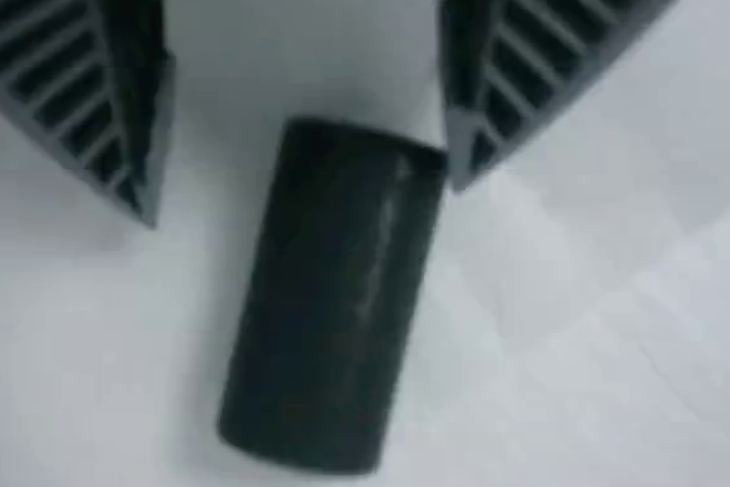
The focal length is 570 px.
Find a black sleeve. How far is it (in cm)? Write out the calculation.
Location: (330, 305)
Edges: (292, 467), (371, 128)
Size in the image = sqrt((371 - 292)^2 + (467 - 128)^2) = 348 px
Real size ≈ 6.6 cm
Depth = focal length * real size / size in the image = 570 * 6.6 / 348 = 10.8 cm
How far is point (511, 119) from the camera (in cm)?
8.7
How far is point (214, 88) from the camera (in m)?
0.150
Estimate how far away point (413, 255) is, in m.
0.115
